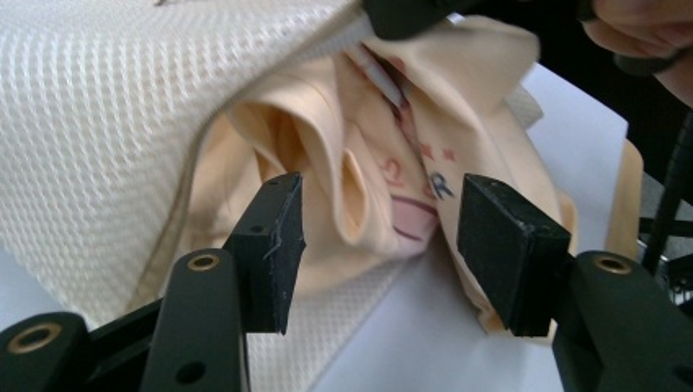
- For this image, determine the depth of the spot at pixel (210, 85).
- 4.3 inches
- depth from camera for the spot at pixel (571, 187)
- 10.6 inches
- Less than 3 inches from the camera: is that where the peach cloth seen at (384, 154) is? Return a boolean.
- false
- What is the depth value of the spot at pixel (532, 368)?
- 7.7 inches
